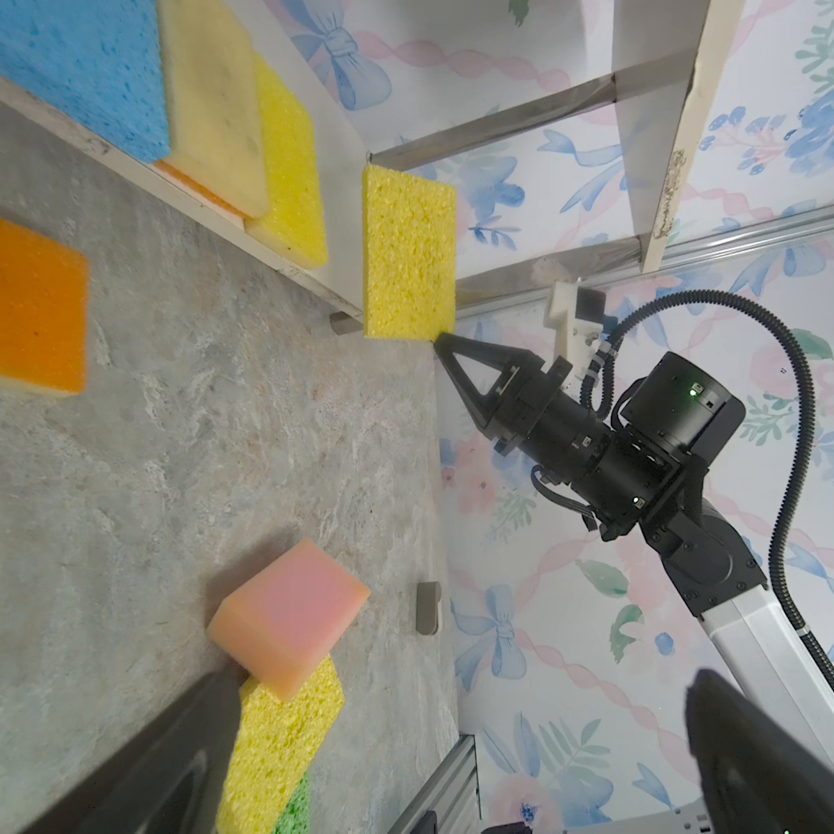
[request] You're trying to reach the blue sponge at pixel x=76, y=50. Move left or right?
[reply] Left
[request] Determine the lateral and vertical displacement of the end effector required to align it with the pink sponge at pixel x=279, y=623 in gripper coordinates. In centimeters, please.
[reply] Left by 11.9 centimeters; down by 16.1 centimeters
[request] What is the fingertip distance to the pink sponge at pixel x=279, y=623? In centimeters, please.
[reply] ~25.9 centimeters
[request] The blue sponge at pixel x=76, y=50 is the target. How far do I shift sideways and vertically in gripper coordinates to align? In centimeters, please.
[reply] Left by 15.5 centimeters; up by 13.2 centimeters
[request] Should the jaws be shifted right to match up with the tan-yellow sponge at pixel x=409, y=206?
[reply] No
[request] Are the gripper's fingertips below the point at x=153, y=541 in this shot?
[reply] Yes
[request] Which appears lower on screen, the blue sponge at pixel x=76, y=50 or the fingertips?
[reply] The fingertips
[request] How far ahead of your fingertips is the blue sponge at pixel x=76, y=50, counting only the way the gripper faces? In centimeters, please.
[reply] ~17.8 centimeters
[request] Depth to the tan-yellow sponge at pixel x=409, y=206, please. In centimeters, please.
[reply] ~37.1 centimeters
